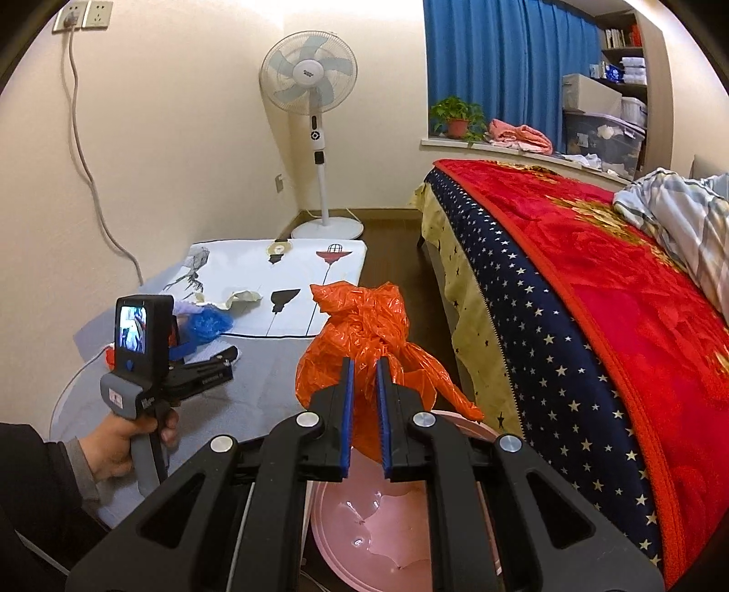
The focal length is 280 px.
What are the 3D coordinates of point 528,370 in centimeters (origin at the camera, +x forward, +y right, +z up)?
(27.7, 19.0, -8.3)

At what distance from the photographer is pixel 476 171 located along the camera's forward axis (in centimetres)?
76.7

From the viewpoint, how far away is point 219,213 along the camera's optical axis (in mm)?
823

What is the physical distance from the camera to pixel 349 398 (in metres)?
0.092

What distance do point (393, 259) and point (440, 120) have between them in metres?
1.022

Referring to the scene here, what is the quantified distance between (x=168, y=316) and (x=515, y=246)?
455 mm

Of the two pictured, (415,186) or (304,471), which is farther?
(415,186)

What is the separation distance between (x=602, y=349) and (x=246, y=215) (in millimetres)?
1145

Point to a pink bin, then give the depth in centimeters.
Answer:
[387, 523], 40.7 centimeters

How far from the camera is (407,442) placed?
72 mm

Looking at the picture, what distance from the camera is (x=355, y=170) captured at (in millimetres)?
1492

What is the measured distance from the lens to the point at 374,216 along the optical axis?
1651 mm

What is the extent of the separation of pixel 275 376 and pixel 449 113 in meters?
1.759

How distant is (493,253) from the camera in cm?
40.9

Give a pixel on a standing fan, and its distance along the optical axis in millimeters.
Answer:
(315, 114), 1124 millimeters

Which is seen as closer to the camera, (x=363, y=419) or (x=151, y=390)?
(x=363, y=419)

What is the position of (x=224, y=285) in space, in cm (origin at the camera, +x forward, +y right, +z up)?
(54.0, -29.4, 2.8)

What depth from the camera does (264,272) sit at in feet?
1.861

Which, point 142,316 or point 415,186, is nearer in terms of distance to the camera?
point 142,316

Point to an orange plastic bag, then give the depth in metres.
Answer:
[364,328], 0.148 metres
